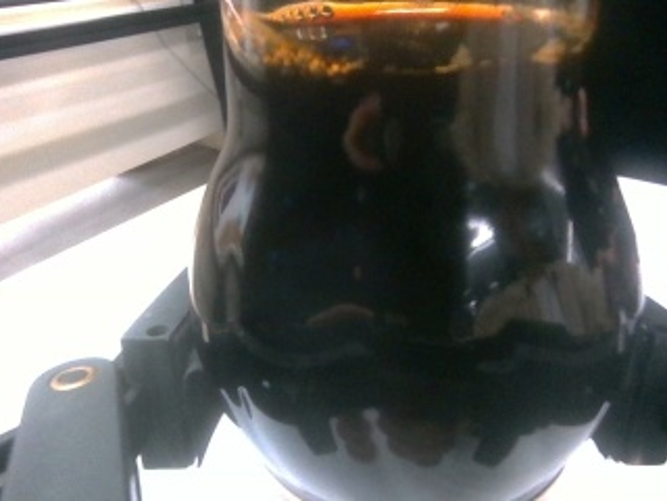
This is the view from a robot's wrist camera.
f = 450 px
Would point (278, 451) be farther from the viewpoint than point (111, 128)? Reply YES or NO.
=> NO
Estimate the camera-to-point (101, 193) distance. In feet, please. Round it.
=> From the viewpoint of this photo, point (101, 193) is 6 ft away.
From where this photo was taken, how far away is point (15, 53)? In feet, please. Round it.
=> Point (15, 53) sits 3 ft from the camera.
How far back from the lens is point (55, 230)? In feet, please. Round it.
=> The distance between the lens and point (55, 230) is 5 ft.
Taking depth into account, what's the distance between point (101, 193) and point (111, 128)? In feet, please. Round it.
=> From point (101, 193) to point (111, 128) it is 2 ft.
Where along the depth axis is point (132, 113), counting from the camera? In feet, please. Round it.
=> From where the picture was taken, point (132, 113) is about 5 ft away.
